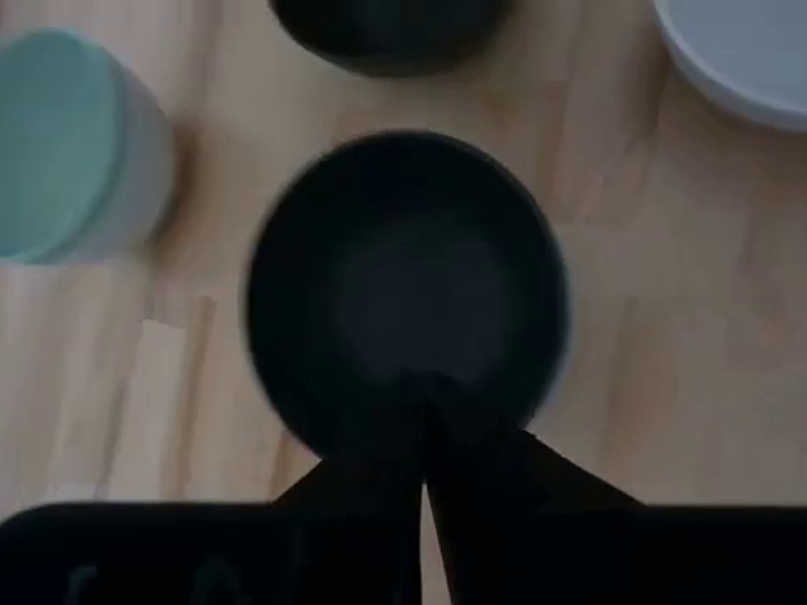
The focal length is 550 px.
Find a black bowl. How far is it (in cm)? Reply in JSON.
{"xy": [379, 36], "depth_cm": 31.9}
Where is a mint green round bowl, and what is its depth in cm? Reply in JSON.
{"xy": [54, 168], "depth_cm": 39.2}
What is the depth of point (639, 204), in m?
0.28
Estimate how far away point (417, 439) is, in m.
0.08
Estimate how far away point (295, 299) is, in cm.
28.0
